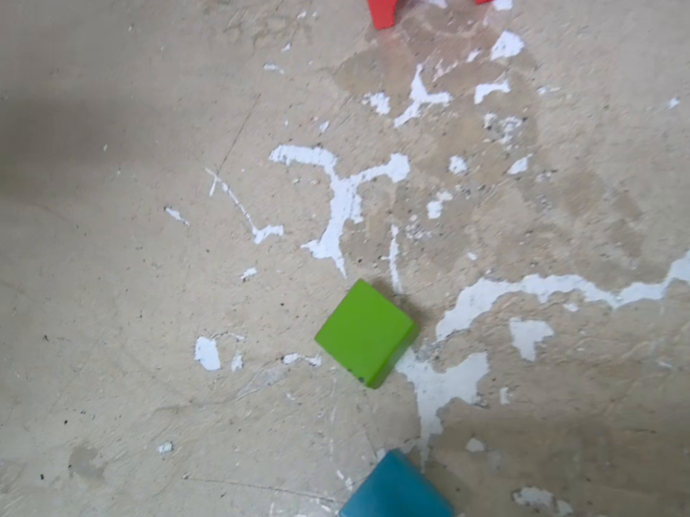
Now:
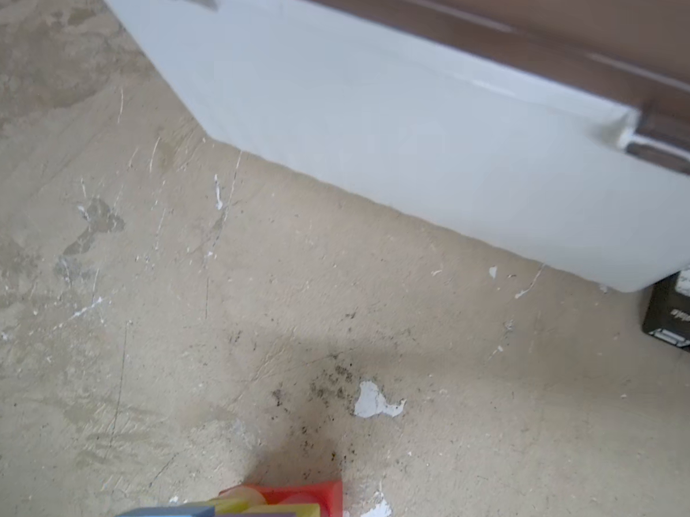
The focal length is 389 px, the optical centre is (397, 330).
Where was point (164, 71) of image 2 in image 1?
out of view
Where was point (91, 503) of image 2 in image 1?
[219, 39]
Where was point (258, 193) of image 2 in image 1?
out of view
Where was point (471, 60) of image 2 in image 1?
out of view
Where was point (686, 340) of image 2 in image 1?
out of view
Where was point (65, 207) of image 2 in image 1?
out of view
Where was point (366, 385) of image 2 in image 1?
out of view
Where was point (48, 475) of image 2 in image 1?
[177, 27]
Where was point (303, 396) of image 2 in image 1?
out of view
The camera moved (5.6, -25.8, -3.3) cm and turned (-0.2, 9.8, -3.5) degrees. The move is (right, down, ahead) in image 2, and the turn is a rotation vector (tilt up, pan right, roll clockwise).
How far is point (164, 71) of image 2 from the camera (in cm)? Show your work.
Same point in image 1: out of view, so can't triangulate
Depth ≈ 21.4 cm
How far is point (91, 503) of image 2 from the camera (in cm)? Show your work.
Same point in image 1: (219, 39)
Lens distortion: small, but non-square pixels can throw off triangulation
Depth ≈ 23.1 cm
